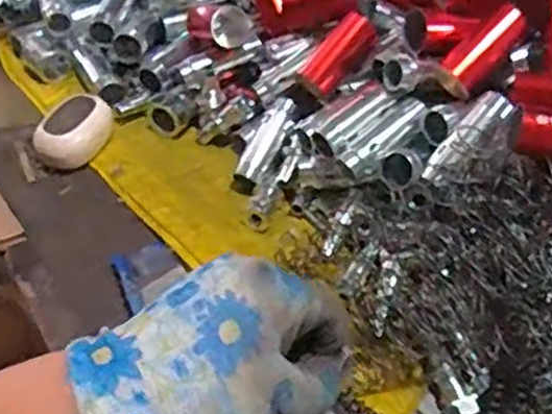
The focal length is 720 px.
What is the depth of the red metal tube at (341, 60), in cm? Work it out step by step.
Opposite edges: (369, 21), (307, 88)
True span ≈ 6.7 cm
Span in pixels = √((369 − 307)² + (88 − 21)²) = 91 px
Distance from the camera = focal length × true span ÷ span in pixels = 720 × 6.7 ÷ 91 = 53.0 cm
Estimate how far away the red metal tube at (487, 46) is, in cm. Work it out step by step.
Opposite edges: (521, 12), (444, 89)
True span ≈ 7.2 cm
Span in pixels = √((521 − 444)² + (89 − 12)²) = 109 px
Distance from the camera = focal length × true span ÷ span in pixels = 720 × 7.2 ÷ 109 = 47.6 cm
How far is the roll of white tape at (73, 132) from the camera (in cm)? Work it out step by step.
Opposite edges: (42, 162), (106, 103)
True span ≈ 6.5 cm
Span in pixels = √((106 − 42)² + (162 − 103)²) = 87 px
Distance from the camera = focal length × true span ÷ span in pixels = 720 × 6.5 ÷ 87 = 53.8 cm
